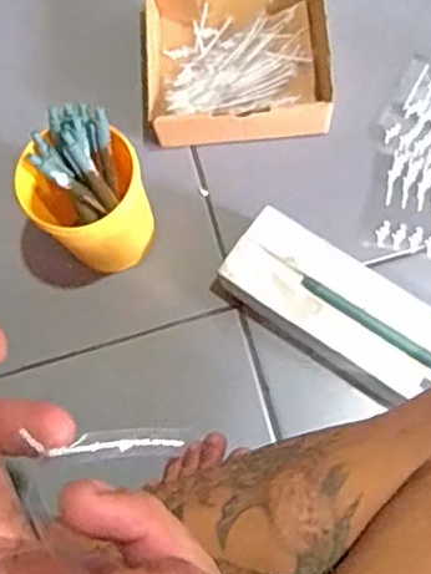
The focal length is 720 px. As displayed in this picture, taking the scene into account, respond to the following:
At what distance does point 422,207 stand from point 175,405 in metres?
0.274

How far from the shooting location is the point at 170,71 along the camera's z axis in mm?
684

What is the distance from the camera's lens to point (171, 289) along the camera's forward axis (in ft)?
2.071

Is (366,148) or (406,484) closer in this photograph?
(406,484)

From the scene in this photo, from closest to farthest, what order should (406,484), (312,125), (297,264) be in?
(406,484) < (297,264) < (312,125)

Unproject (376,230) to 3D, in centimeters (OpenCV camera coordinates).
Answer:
(14.2, -4.9, 62.5)

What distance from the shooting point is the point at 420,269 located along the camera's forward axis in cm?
61.0

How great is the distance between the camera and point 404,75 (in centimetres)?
66.0

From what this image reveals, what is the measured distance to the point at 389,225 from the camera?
623 mm

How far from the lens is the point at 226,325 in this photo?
2.021 feet

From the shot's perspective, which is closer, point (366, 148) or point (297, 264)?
point (297, 264)

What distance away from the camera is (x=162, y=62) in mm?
684

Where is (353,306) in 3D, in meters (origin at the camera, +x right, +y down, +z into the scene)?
(0.109, 0.015, 0.567)

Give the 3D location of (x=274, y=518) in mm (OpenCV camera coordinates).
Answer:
(36, 138, 444)

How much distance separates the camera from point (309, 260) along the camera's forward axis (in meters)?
0.581

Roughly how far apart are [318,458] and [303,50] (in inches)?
15.65

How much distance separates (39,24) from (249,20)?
209mm

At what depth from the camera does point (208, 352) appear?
24.33 inches

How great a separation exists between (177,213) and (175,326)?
3.94 inches

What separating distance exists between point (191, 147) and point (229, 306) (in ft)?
0.504

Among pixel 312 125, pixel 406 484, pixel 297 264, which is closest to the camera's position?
pixel 406 484

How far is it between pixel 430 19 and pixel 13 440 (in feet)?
1.980
